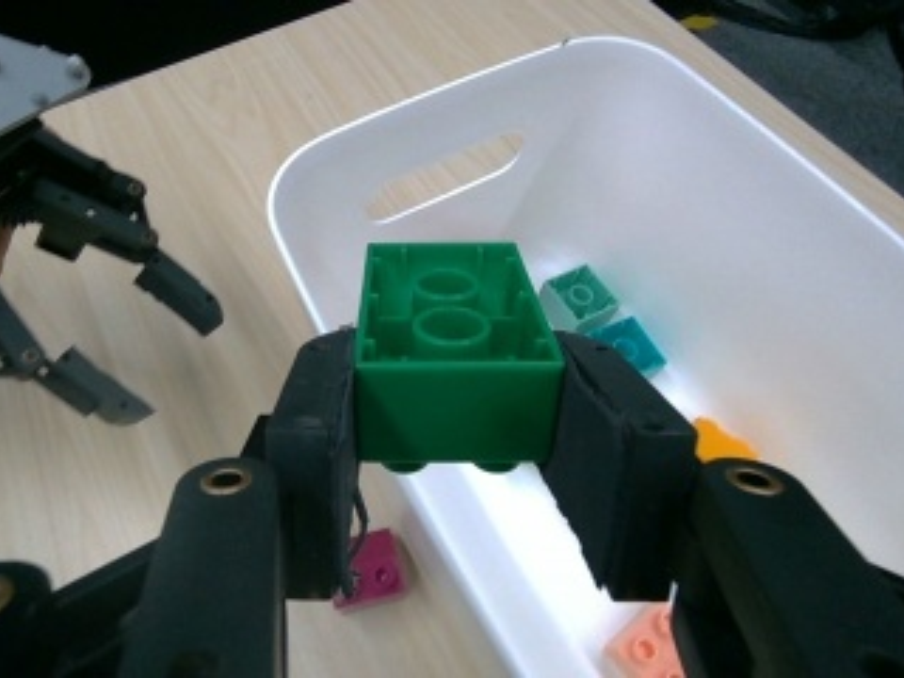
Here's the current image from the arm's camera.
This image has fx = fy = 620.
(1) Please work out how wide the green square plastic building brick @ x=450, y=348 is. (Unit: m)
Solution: About 0.03 m, judging by the image.
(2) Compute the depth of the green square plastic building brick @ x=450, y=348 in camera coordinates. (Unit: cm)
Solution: Looks like 9 cm.
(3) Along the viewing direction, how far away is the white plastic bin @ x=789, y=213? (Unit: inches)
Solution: Somewhere near 9 in.
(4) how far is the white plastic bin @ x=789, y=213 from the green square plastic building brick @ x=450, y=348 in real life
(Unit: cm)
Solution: Somewhere around 21 cm.
